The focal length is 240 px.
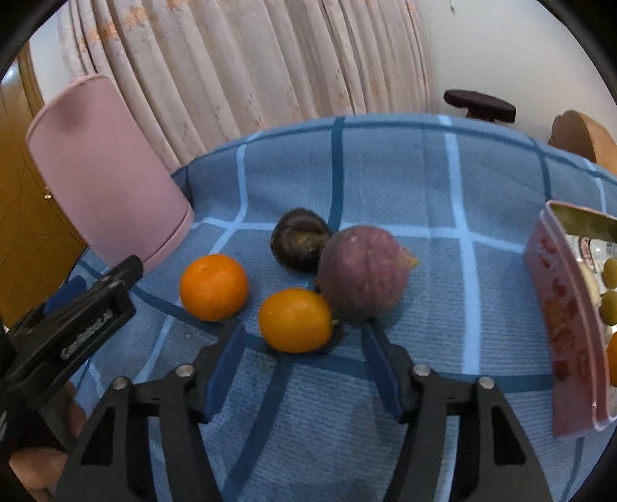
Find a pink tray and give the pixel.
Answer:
(559,328)

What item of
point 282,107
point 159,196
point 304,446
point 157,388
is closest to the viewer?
point 157,388

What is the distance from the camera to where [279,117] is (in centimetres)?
92.2

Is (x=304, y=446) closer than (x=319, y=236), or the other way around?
(x=304, y=446)

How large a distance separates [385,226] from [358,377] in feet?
0.372

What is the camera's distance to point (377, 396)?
0.100 meters

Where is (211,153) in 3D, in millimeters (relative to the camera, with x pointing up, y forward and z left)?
(139, 257, 112)

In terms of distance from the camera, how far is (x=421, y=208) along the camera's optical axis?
0.167 metres

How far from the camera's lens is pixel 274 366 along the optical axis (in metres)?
0.125

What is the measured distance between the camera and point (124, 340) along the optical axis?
0.536ft

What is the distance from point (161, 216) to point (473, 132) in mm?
319

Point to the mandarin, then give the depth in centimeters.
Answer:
[213, 286], 13.6 centimeters

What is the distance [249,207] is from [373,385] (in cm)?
20.2

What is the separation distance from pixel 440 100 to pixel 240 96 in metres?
1.987

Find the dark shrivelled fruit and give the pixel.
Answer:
(299, 243)

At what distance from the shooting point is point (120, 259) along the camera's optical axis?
20.2cm

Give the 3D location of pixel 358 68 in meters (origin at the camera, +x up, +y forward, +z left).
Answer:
(1.098, 0.958, -0.322)

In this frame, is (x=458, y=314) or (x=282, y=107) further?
(x=282, y=107)

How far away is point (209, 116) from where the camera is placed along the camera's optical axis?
0.716 metres

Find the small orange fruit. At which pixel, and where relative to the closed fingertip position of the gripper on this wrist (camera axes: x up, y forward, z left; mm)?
(294, 319), offset (10, -18, 4)

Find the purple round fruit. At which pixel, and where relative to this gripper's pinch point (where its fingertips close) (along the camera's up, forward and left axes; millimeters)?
[363, 272], offset (33, -28, -26)

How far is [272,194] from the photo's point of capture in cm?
22.4
